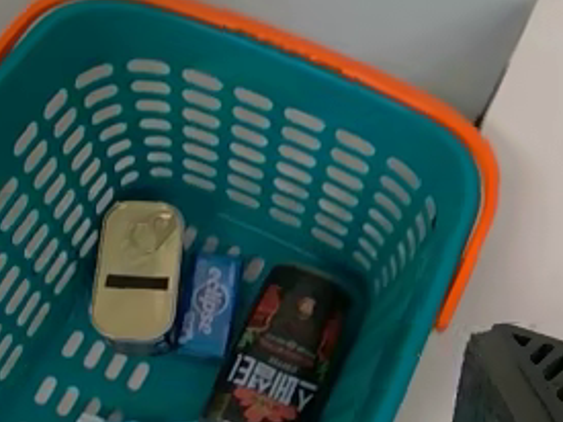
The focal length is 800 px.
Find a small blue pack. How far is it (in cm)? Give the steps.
Position in the image: (207, 306)
Endpoints: (200, 358), (218, 255)
Span in pixels = √((218 - 200)² + (358 - 255)²) = 105 px
Real span ≈ 7.6 cm
Distance = focal length · real span / span in pixels = 800 · 7.6 / 105 = 57.9 cm
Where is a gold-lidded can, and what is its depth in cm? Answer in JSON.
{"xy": [138, 277], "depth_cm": 54.0}
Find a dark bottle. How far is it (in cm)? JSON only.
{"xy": [275, 384], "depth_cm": 49.1}
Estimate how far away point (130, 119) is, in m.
0.534
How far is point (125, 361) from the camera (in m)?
0.567
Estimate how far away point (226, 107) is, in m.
0.502
